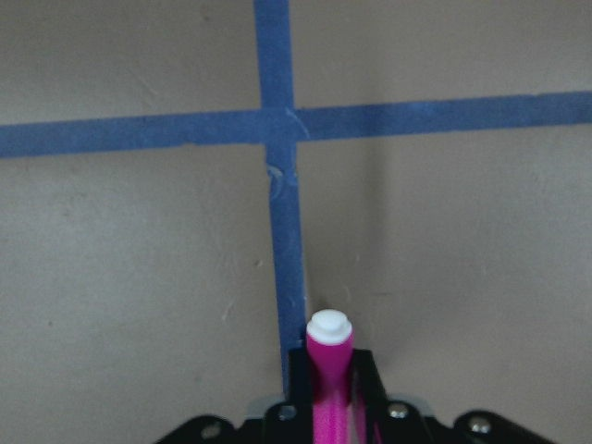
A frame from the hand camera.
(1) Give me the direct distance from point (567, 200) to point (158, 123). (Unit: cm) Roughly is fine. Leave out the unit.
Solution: 14
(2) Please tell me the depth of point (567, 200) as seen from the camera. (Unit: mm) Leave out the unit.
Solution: 143
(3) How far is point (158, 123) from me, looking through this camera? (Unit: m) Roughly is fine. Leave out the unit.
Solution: 0.13
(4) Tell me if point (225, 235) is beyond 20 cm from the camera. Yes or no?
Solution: No
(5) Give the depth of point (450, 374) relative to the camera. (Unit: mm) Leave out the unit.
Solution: 165
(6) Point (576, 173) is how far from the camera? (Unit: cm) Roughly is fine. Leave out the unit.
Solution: 14
